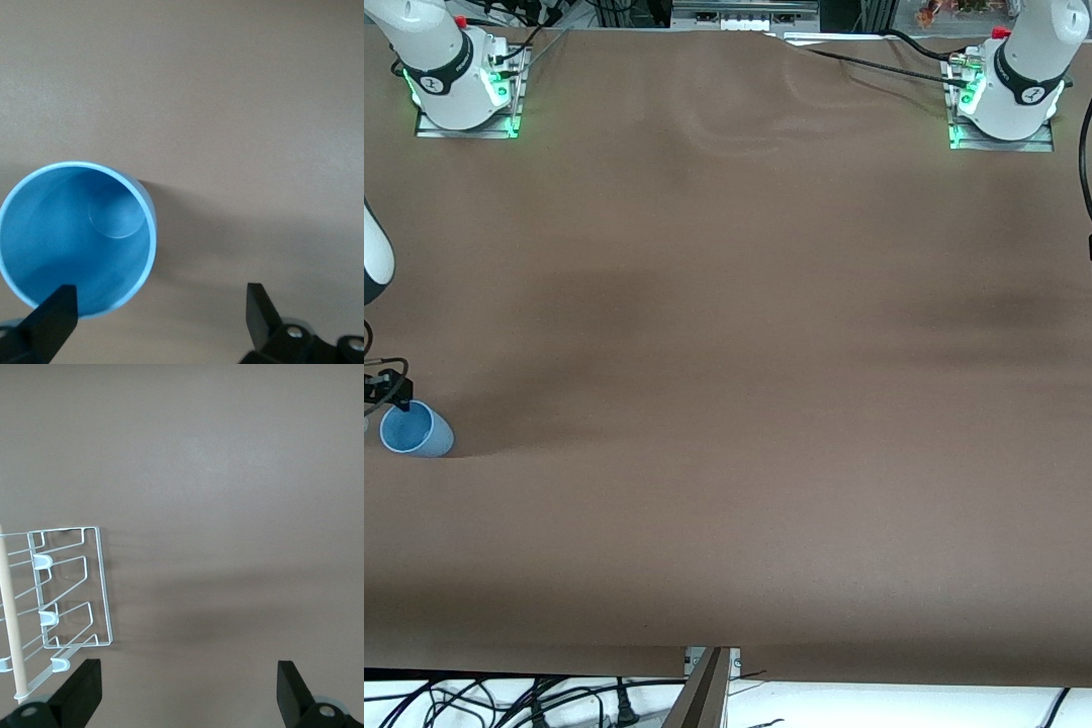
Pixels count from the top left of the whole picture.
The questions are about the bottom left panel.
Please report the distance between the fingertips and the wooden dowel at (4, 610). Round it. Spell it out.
Thirty-five centimetres.

